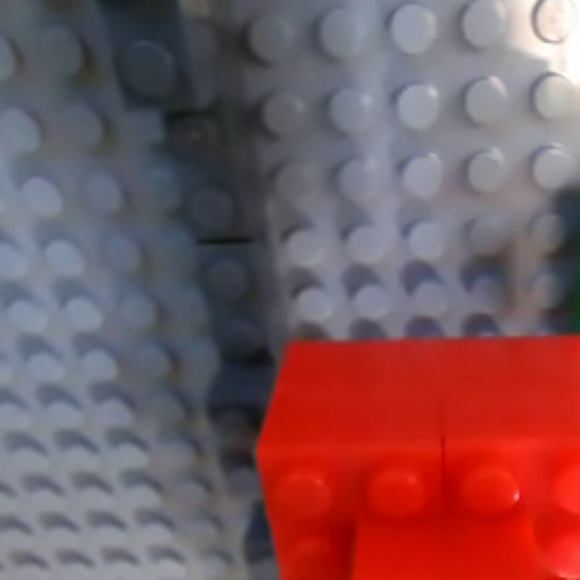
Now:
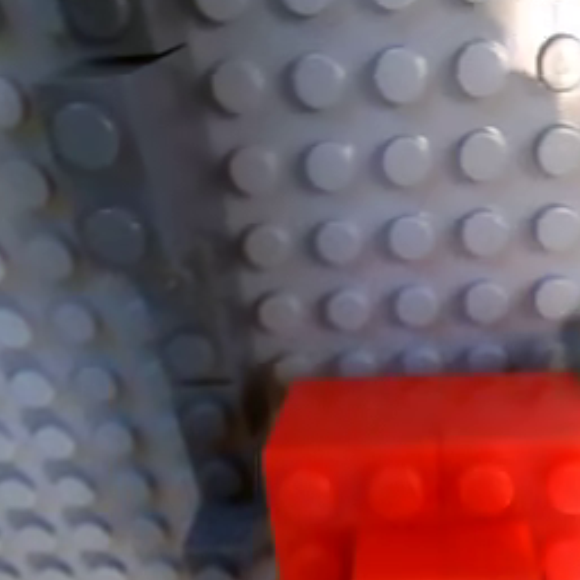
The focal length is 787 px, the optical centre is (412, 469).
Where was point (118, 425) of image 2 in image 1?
[143, 297]
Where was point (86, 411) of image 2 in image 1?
[114, 283]
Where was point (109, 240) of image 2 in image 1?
[142, 72]
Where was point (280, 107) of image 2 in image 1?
out of view
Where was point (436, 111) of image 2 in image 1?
out of view
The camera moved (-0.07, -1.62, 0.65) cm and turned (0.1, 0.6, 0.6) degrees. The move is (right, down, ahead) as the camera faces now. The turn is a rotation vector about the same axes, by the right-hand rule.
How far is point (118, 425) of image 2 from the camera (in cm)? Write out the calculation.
Same point in image 1: (143, 297)
Lens distortion: small
Corrected for the turn = (143, 297) rotated by (-0.1, -0.6, -0.6) degrees = (132, 301)
Shift in y = 301 - 425 = -124 px
Pixels from centre = 301 - 469 = -168 px
Depth = (focal length × move down - pixels from centre × move ahead) / shift = (787 × (-1.62) - (-168) × 0.65) / (-124) = (-1274.94 - (-109.2)) / (-124) = -1165.74 / (-124) = 9.4 cm
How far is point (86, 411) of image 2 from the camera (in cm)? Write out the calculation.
Same point in image 1: (114, 283)
Lens distortion: small
Corrected for the turn = (114, 283) rotated by (-0.1, -0.6, -0.6) degrees = (103, 287)
Shift in y = 287 - 411 = -124 px
Pixels from centre = 287 - 469 = -182 px
Depth = (focal length × move down - pixels from centre × move ahead) / shift = (787 × (-1.62) - (-182) × 0.65) / (-124) = (-1274.94 - (-118.3)) / (-124) = -1156.64 / (-124) = 9.3 cm
